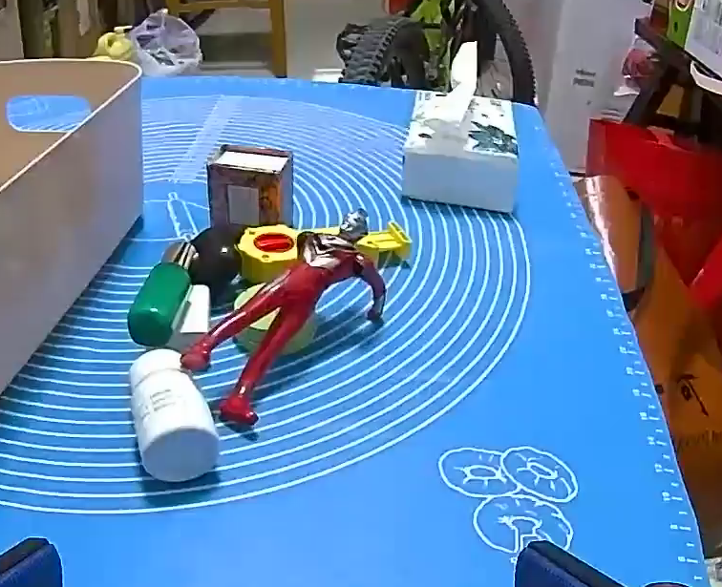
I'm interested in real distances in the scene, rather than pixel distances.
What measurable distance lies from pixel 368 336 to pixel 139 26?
6.209 ft

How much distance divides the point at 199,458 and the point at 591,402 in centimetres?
22.2

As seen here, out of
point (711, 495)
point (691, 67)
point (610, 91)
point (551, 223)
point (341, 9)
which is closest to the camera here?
point (551, 223)

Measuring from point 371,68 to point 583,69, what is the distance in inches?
35.20

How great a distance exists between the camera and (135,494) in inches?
12.45

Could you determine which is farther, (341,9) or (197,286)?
(341,9)

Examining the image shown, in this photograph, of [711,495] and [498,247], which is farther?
[711,495]

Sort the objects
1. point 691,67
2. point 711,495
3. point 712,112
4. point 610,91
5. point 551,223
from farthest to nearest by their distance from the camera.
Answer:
point 610,91, point 712,112, point 691,67, point 711,495, point 551,223

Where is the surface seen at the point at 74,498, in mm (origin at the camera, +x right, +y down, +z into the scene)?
(-136, 96, 310)

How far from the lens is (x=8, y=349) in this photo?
350mm

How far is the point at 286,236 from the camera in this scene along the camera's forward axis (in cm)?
46.9

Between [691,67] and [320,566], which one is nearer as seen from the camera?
[320,566]

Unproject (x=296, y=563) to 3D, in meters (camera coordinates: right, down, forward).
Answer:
(-0.027, 0.117, 0.295)

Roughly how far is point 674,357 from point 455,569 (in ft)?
1.994

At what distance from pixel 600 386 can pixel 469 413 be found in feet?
0.291

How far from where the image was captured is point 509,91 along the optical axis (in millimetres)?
1672

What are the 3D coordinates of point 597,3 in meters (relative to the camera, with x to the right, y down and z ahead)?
(0.539, -0.666, 1.469)

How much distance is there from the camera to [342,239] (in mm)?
408

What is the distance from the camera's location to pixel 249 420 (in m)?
0.353

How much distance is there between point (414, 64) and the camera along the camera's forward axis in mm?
1044

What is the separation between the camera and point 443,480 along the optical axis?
340 millimetres

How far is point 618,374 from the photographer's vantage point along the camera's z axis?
41.7 cm

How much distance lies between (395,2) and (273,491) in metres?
2.226
